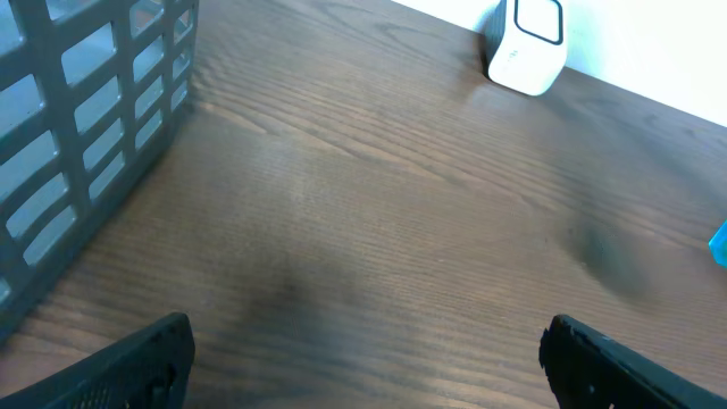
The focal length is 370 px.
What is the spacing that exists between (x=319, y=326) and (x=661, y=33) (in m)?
0.642

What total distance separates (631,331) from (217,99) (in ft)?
1.235

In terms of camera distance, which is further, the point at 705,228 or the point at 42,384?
the point at 705,228

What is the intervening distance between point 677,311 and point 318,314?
32.3 centimetres

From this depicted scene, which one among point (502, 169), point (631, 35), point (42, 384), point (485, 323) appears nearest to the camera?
point (42, 384)

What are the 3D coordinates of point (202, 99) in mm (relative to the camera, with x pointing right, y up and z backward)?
(-127, 83, -286)

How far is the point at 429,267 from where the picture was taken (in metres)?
0.262

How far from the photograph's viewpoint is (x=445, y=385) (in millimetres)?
215

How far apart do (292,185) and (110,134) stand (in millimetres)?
113

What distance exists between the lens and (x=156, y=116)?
8.55 inches

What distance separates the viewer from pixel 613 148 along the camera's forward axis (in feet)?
1.527

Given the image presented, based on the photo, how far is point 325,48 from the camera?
0.387 m

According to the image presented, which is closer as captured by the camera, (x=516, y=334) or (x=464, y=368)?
(x=464, y=368)

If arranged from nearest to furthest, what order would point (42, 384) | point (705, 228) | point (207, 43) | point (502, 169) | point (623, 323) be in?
point (42, 384), point (623, 323), point (207, 43), point (502, 169), point (705, 228)

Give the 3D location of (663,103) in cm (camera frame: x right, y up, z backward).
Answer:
(50.8, 17.3, -62.1)

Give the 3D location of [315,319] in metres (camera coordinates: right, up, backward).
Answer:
(-0.029, -0.066, -0.213)

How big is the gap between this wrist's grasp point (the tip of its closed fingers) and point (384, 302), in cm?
14.3

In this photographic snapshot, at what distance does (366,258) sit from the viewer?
0.817 feet

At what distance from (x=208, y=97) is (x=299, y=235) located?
0.141 m

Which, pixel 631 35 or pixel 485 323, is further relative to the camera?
pixel 631 35

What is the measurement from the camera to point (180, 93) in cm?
23.2

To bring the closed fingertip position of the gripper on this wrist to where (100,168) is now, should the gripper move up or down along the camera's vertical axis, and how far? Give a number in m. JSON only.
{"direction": "up", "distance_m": 0.051}

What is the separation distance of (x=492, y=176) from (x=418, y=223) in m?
0.111

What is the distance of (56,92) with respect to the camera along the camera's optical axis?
0.119 m

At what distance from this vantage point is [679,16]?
514mm

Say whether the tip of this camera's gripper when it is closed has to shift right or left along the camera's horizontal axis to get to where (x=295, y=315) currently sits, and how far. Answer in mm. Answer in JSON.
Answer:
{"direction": "left", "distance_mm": 39}

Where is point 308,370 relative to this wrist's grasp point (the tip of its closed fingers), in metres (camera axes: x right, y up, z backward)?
(-0.029, -0.054, -0.100)
